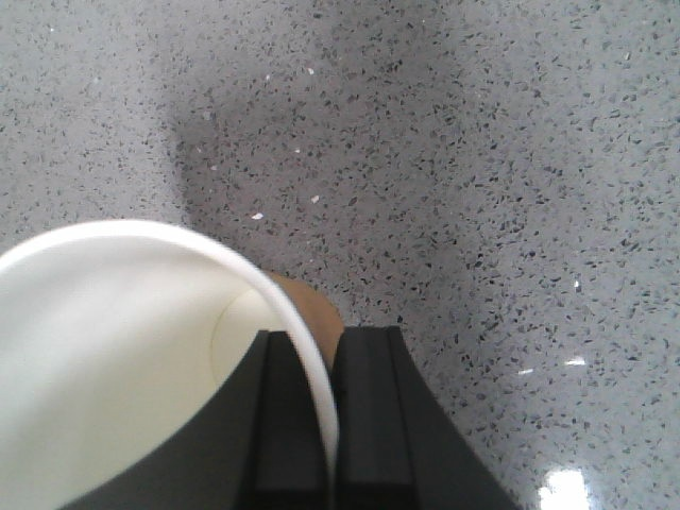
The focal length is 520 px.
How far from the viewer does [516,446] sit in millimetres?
203

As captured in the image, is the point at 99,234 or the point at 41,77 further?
the point at 41,77

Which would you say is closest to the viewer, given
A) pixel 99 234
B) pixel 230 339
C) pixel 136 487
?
pixel 136 487

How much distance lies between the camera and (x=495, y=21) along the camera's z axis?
0.22 m

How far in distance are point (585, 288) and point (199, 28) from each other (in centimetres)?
20.6

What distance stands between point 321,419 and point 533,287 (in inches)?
5.89

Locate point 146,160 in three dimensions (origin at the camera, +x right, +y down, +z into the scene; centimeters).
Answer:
(-8.8, -3.5, 25.7)

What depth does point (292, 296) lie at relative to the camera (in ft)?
0.60

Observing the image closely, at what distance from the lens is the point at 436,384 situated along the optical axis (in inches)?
8.35

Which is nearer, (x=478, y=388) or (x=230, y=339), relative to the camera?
(x=230, y=339)

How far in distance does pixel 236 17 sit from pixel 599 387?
0.722 feet

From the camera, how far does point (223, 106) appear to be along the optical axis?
0.25m

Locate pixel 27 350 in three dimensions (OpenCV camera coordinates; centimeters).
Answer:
(-6.7, 2.6, 11.9)

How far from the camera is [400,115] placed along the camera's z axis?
8.82 inches

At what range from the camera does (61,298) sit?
116 mm

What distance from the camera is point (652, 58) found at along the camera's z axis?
200 millimetres

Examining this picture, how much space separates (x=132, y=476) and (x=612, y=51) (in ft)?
0.71

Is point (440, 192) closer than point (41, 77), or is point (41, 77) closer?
point (440, 192)

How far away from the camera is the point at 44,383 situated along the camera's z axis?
13.2 cm

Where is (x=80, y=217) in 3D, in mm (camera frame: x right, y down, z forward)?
(-122, -8, 262)

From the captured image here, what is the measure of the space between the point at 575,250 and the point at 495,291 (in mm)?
33

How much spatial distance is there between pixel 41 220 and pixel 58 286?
0.598 feet

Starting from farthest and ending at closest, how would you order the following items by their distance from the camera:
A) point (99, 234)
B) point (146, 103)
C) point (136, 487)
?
point (146, 103) > point (99, 234) > point (136, 487)
